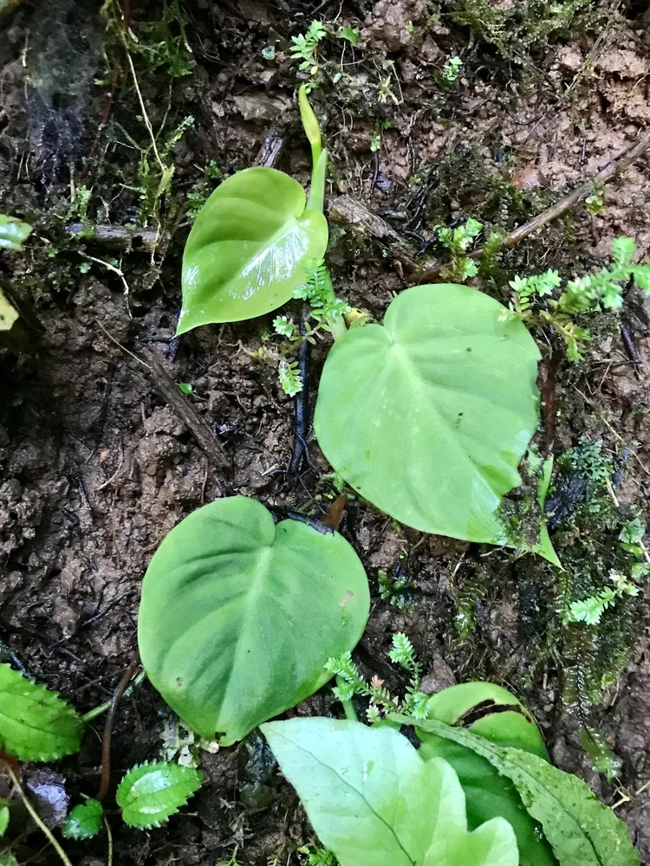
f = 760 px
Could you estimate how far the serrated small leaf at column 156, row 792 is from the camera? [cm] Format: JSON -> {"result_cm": 22.8}
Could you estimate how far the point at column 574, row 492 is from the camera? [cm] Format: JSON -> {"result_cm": 25.5}
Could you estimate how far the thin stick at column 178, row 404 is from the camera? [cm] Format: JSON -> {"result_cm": 25.6}
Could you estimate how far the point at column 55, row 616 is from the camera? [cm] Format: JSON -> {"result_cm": 24.7}
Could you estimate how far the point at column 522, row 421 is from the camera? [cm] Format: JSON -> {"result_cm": 22.8}
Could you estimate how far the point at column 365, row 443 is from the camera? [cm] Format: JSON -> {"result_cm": 23.5}
